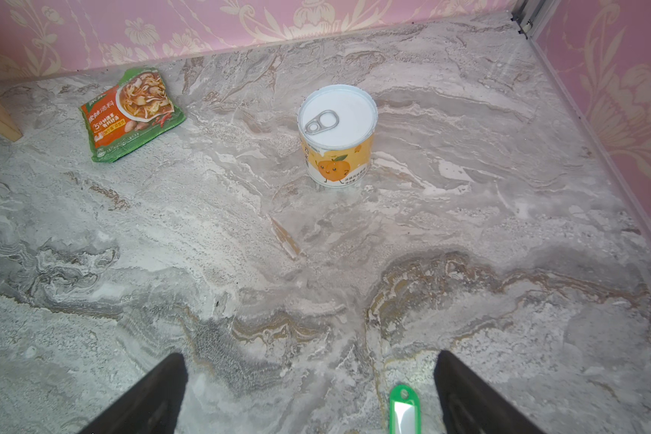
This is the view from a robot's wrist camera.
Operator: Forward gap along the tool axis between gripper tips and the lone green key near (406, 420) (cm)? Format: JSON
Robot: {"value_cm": 4.4}
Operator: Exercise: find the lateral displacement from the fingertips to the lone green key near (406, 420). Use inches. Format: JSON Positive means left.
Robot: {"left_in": -2.9}
